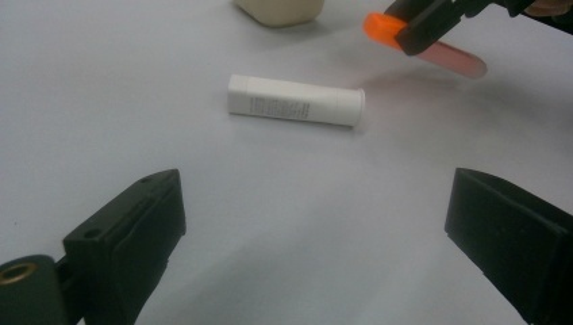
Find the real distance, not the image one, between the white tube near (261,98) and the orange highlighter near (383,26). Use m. Looks like 0.101 m.
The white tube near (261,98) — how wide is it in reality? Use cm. It measures about 2.4 cm.
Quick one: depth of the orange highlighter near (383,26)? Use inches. The camera is 8.0 in from the orange highlighter near (383,26).
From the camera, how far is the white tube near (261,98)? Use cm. It's about 18.7 cm away.
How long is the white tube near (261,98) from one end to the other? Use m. Estimated 0.087 m.
